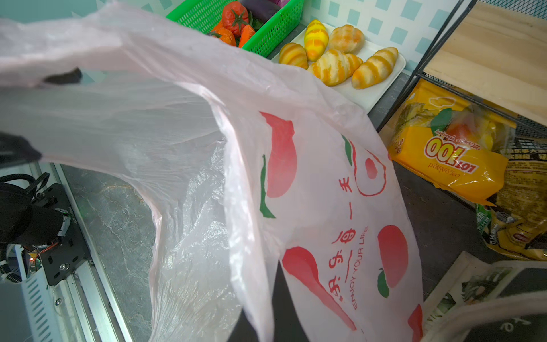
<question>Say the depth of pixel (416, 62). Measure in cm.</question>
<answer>Approximately 45 centimeters.</answer>
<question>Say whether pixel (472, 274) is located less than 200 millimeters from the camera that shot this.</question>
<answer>No.</answer>
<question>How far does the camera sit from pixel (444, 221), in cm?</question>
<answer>Approximately 31 centimeters.</answer>
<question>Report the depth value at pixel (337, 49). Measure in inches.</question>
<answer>Approximately 18 inches.</answer>
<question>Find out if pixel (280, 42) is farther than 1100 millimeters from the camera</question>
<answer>No.</answer>
